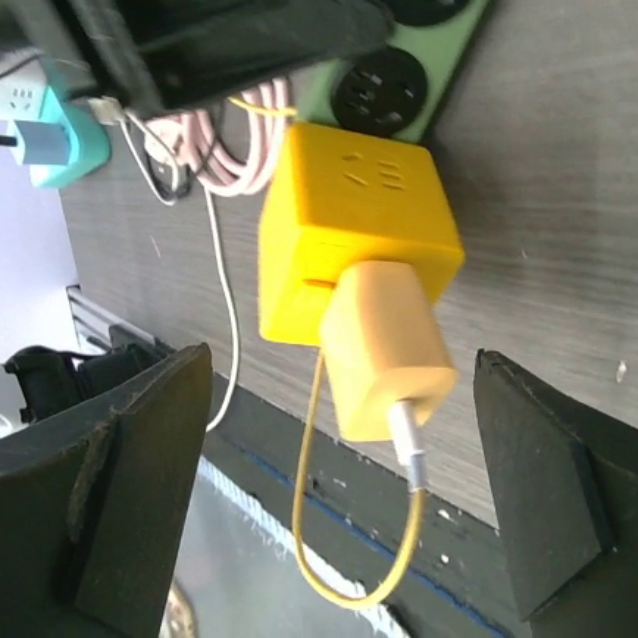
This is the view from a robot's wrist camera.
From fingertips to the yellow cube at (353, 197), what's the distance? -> ~5.6cm.
